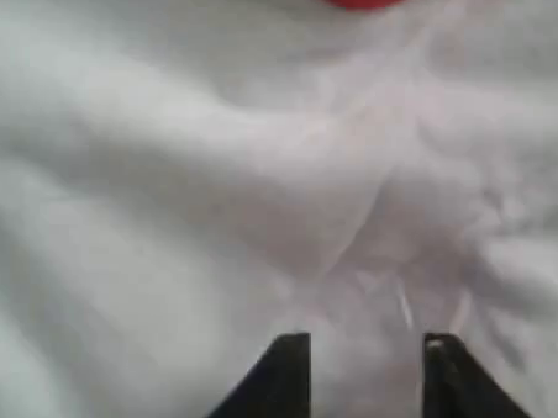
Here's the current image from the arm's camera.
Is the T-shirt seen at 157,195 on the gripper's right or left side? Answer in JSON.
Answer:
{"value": "left"}
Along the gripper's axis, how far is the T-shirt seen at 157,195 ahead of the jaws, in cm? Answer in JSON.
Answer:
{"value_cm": 4.2}
